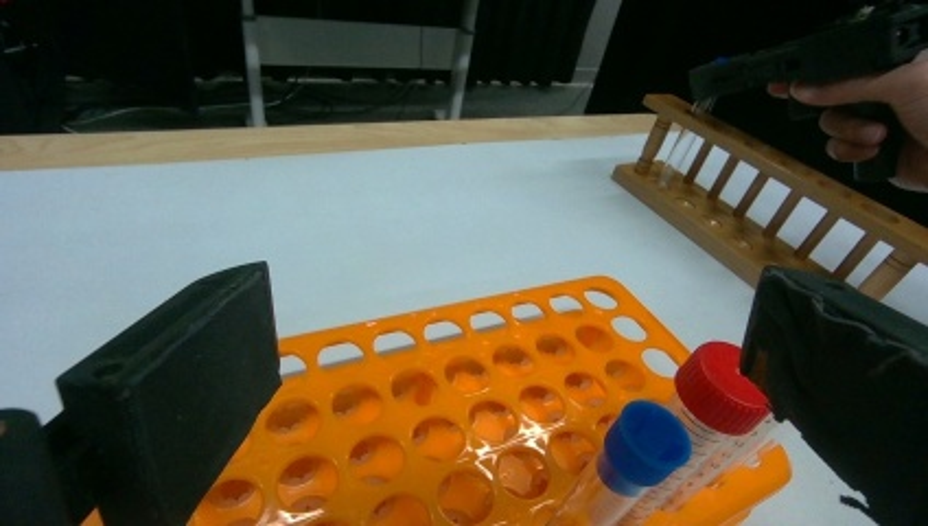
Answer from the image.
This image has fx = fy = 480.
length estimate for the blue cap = 0.022 meters
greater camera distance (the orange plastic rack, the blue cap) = The orange plastic rack
